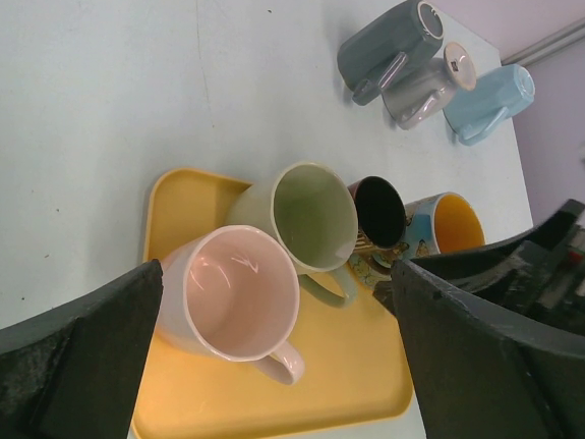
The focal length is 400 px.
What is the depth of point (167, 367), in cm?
30.1
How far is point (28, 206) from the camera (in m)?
0.28
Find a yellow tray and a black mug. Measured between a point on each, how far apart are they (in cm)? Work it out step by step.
Yellow tray: at (198, 402), depth ≈ 31.0 cm
Black mug: at (404, 38), depth ≈ 44.1 cm
Gap in the image plane ≈ 40.1 cm
Depth gap = 44.1 - 31.0 = 13.1 cm
Total distance = √(gap in the image plane² + depth gap²) = √(40.1² + 13.1²) = 42.2 cm
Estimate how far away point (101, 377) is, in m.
0.10
